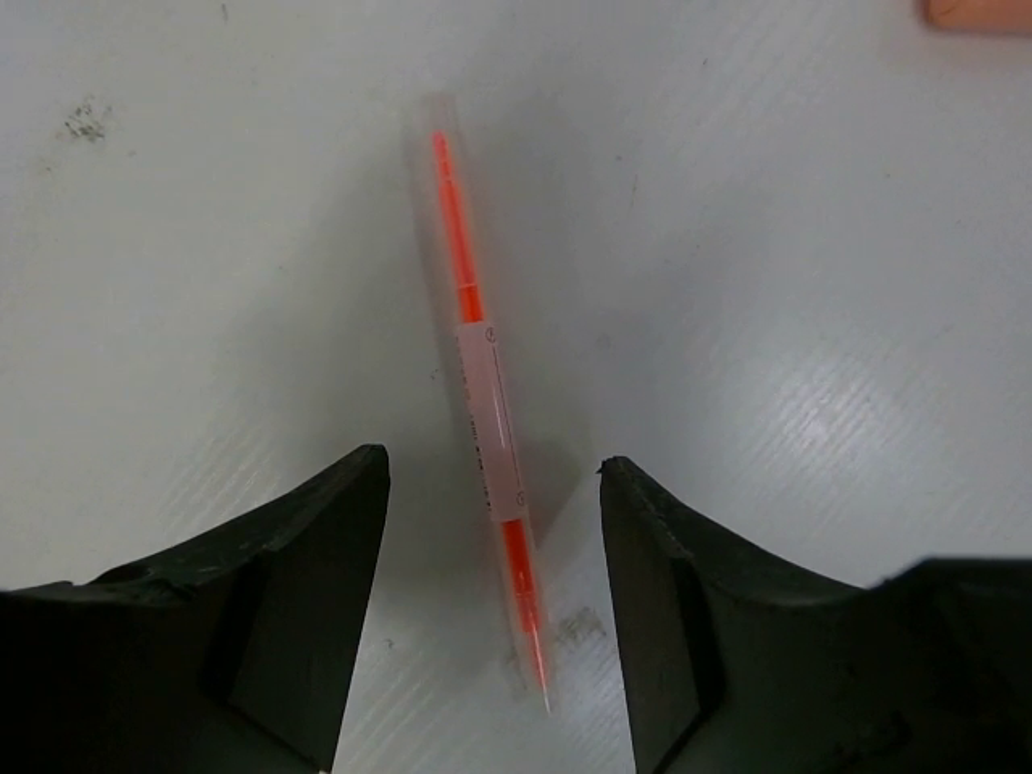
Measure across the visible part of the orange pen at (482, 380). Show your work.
Physical size ~ 15.1 cm
Edges: (431, 98), (540, 691)
Apparent size = sqrt((540 - 431)**2 + (691 - 98)**2) = 603 px
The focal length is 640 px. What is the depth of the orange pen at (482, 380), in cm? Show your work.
Distance = focal length * physical size / apparent size = 640 * 15.1 / 603 = 16.0 cm
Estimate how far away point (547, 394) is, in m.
0.159
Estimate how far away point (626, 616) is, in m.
0.112
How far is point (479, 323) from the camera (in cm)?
15.5
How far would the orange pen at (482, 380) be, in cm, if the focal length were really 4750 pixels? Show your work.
Distance = focal length * physical size / apparent size = 4750 * 15.1 / 603 = 118.9 cm
